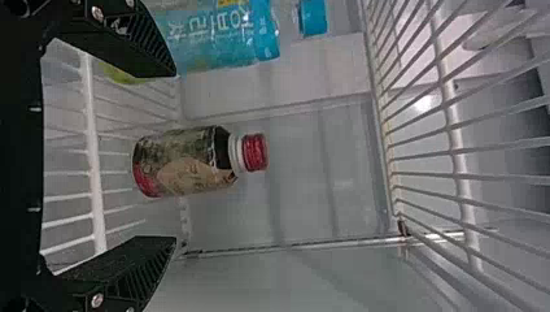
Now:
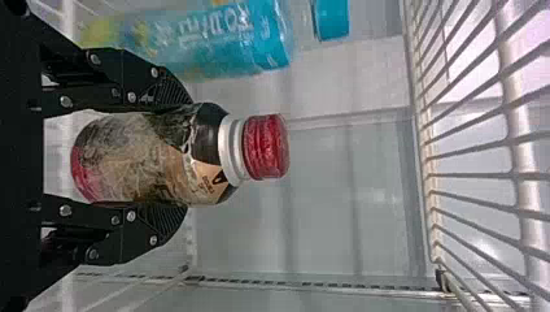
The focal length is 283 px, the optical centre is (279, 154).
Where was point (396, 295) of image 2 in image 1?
[368, 244]
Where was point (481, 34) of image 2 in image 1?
[422, 32]
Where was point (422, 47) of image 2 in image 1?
[379, 42]
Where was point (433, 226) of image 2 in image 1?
[394, 186]
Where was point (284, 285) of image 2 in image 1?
[277, 247]
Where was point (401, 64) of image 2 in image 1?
[362, 56]
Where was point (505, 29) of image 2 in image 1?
[436, 28]
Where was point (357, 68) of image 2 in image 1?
[326, 60]
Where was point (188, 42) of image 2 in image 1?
[198, 37]
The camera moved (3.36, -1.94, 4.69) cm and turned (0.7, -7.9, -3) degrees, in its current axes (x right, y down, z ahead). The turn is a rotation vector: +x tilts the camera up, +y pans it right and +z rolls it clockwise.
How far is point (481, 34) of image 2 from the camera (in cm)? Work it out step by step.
Same point in image 1: (422, 32)
Lens distortion: small
Corrected for the turn = (422, 32) rotated by (-0.7, 7.9, 3) degrees = (481, 35)
Disparity in y = 35 − 34 = 1 px, too small to triangulate
Estimated depth ≈ 30.1 cm
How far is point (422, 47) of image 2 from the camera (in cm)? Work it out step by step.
Same point in image 1: (379, 42)
Lens distortion: small
Corrected for the turn = (379, 42) rotated by (-0.7, 7.9, 3) degrees = (431, 46)
Disparity in x = 431 − 422 = 9 px, too small to triangulate
Estimated depth ≈ 29.0 cm
